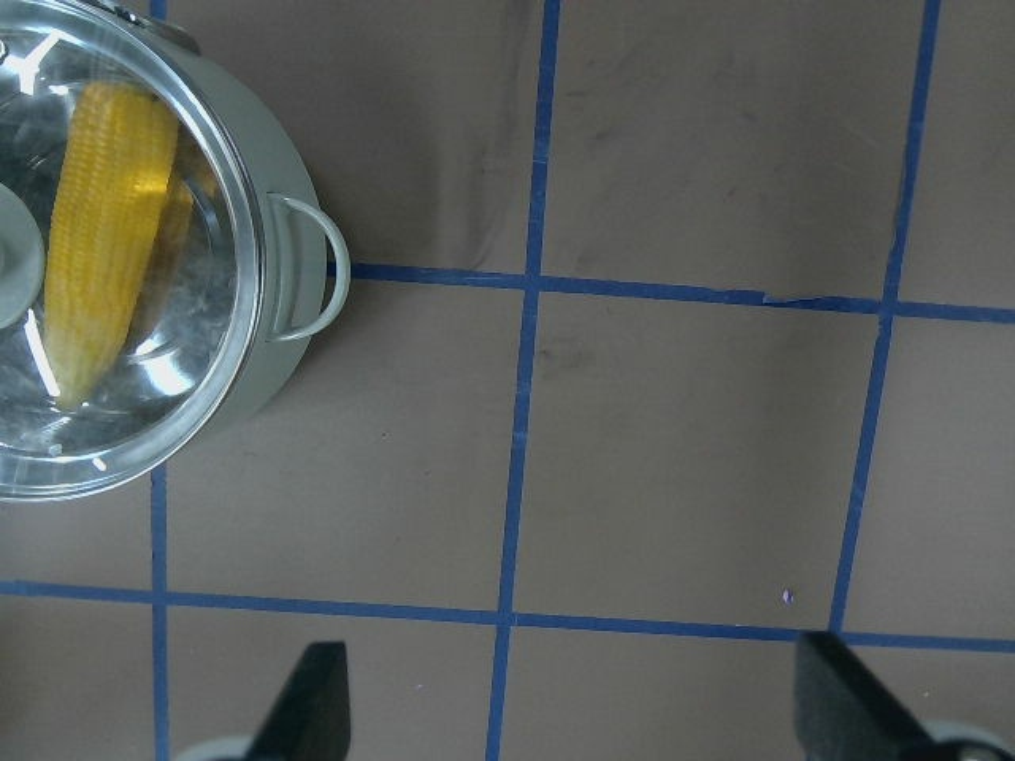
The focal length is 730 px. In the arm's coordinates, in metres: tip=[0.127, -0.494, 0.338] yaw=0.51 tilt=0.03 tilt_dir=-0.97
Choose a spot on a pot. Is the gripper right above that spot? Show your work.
Pot: at (164, 225)
Going straight down, the gripper lands at: (529, 405)
Gap right in the image ≈ -0.204 m
Gap up in the image ≈ 0.116 m
Image right, in the arm's axes = (cos(yaw), sin(yaw)) = (cos(0.51), sin(0.51)) = (0.873, 0.488)
Image up, in the arm's axes = (-sin(yaw), cos(yaw)) = (-0.488, 0.873)
Move = gap right × image right + gap up × image up = -0.204 × (0.873, 0.488) + 0.116 × (-0.488, 0.873) = (-0.235, 0.002) m
Goal = tip + move = (0.127, -0.494) + (-0.235, 0.002) = (-0.108, -0.492) m
Distance to move = √((-0.235)² + 0.002²) = 0.235 m
Lined up (within 0.02 m)? 0.235 ≥ 0.02, so no
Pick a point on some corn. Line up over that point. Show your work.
Corn: at (121, 141)
Going straight down, the gripper lands at: (529, 405)
Gap right in the image ≈ -0.209 m
Gap up in the image ≈ 0.156 m
Image right, in the arm's axes = (cos(yaw), sin(yaw)) = (cos(0.51), sin(0.51)) = (0.873, 0.488)
Image up, in the arm's axes = (-sin(yaw), cos(yaw)) = (-0.488, 0.873)
Move = gap right × image right + gap up × image up = -0.209 × (0.873, 0.488) + 0.156 × (-0.488, 0.873) = (-0.259, 0.034) m
Goal = tip + move = (0.127, -0.494) + (-0.259, 0.034) = (-0.132, -0.460) m
Distance to move = √((-0.259)² + 0.034²) = 0.261 m
Lined up already (within 0.02 m)? 0.261 ≥ 0.02, so no
